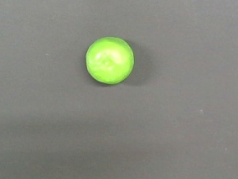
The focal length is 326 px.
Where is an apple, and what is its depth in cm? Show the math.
Pixel: (110, 60)
Endpoints: (85, 60), (134, 60)
Size in pixels = 134 - 85 = 49 px
Actual size ~ 7.7 cm
Depth = focal length * actual size / size in pixels = 326 * 7.7 / 49 = 51.2 cm
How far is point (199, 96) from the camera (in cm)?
58.4
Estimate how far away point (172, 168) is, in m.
0.612
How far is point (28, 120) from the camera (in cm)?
59.4
